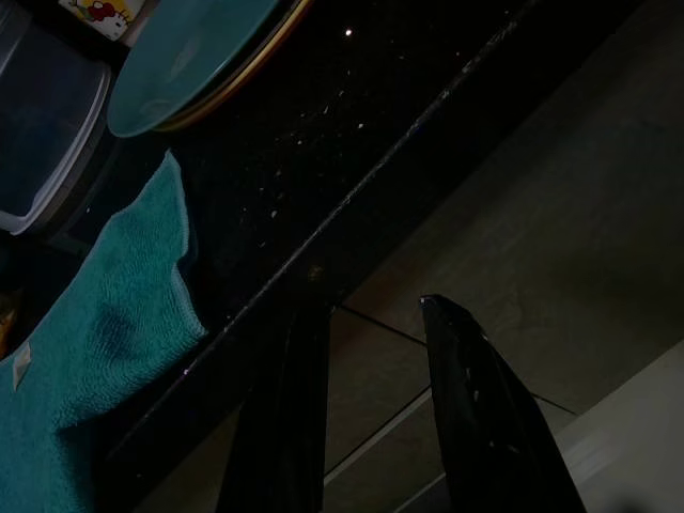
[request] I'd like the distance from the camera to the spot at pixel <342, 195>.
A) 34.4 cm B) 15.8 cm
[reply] B
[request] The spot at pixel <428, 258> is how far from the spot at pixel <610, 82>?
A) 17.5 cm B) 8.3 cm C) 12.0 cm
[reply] C
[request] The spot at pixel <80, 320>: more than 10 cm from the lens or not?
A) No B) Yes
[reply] B
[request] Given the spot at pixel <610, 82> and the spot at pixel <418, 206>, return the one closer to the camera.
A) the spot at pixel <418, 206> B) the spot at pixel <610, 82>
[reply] A
